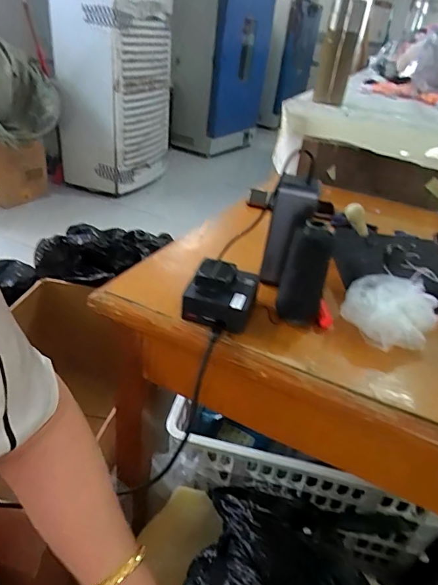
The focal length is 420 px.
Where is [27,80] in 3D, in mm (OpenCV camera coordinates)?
(-843, -933, 1866)

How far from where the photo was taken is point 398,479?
0.41 metres

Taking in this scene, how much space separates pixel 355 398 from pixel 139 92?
2.18m

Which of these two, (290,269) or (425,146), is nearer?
(290,269)

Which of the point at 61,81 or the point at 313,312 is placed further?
the point at 61,81

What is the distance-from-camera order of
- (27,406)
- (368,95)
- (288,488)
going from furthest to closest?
(368,95) > (288,488) > (27,406)

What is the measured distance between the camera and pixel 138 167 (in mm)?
2316

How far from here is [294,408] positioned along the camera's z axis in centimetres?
42.2

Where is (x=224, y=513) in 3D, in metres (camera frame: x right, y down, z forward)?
(0.008, 0.324, 0.616)

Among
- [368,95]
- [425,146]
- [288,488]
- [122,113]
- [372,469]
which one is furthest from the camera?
[122,113]

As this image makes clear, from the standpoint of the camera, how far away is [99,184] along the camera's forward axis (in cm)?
220.1

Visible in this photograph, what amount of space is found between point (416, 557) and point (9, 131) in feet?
6.57

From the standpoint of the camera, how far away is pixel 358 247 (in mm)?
586

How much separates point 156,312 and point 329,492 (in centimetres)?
47.6

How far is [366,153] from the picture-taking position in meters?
0.87

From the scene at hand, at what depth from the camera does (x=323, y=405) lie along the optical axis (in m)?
0.40

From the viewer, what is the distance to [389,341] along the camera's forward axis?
1.445 feet

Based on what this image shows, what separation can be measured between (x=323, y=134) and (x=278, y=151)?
14.4 centimetres

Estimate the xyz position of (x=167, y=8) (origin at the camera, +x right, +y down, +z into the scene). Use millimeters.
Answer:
(-293, -1615, 2413)

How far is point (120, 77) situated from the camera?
2.02 metres

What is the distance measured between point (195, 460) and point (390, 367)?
1.294ft

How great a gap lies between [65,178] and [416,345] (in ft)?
7.22
